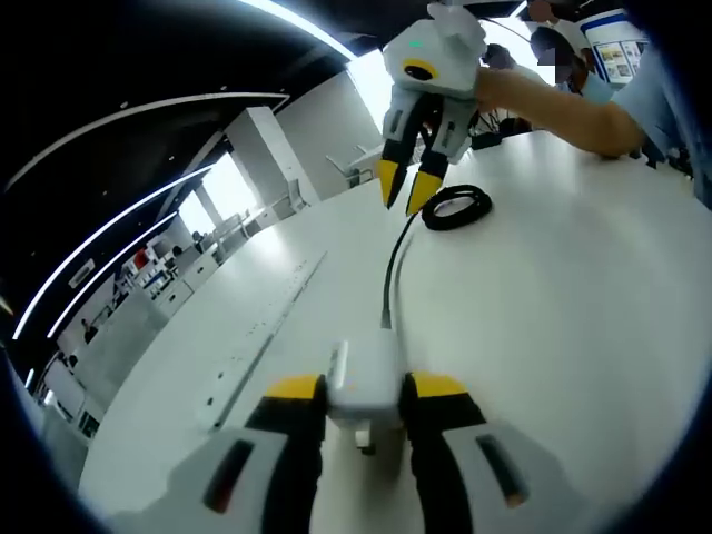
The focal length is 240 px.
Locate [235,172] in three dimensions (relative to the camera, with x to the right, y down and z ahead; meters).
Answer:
(-2.792, -2.073, 4.398)

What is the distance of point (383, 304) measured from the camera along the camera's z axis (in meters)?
0.19

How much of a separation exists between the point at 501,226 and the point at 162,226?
7177 millimetres

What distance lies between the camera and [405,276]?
0.21 meters

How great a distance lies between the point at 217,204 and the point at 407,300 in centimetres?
615.9

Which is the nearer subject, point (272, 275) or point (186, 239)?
point (272, 275)

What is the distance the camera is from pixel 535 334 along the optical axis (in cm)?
10.2

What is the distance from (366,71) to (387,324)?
4.83 metres

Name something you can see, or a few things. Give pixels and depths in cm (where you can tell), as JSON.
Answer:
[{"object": "white charger adapter", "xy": [364, 384], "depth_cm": 9.0}, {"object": "coil", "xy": [455, 207]}, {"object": "white desk", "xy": [556, 334], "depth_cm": 9.2}]

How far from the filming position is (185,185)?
14.724 ft

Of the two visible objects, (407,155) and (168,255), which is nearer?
(407,155)

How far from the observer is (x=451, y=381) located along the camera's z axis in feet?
0.28

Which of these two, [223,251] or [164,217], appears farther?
[164,217]

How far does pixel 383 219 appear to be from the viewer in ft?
1.19

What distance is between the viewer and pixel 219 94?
2.22 metres

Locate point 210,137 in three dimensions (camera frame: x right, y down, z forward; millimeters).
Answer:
(-2992, -2569, 3454)

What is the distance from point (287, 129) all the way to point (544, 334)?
5.39 metres

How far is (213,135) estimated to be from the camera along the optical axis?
3433 millimetres
